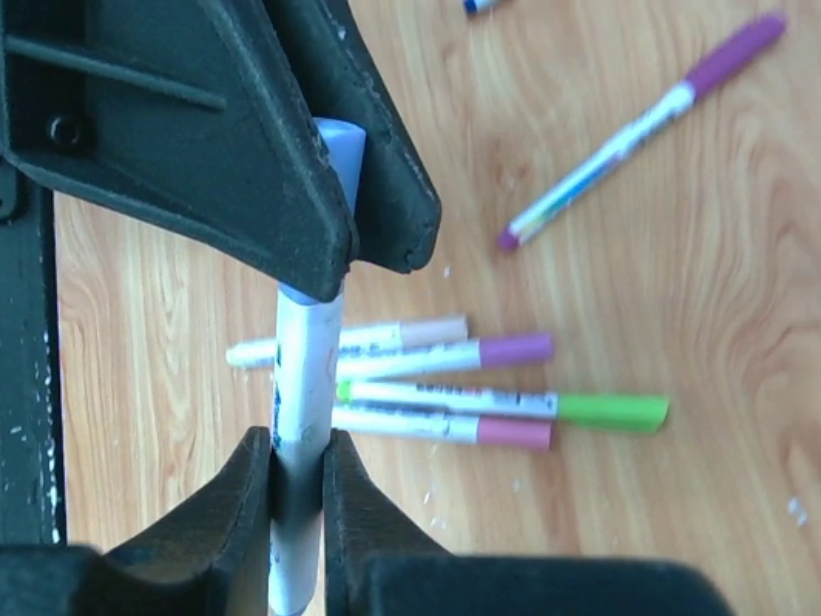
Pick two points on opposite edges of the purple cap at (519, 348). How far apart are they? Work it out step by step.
Physical size ≈ 3.1 cm
Endpoints: (481, 352), (553, 346)
Size in the image = √((553 - 481)² + (352 - 346)²) = 72 px
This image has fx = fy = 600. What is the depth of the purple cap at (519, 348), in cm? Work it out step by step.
Distance from the camera = focal length · physical size / size in the image = 600 · 3.1 / 72 = 25.8 cm
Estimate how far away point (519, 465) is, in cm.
26.5
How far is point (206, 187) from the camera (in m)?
0.10
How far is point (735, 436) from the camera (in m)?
0.24
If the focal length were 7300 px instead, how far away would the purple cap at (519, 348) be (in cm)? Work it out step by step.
Distance from the camera = focal length · physical size / size in the image = 7300 · 3.1 / 72 = 314.3 cm
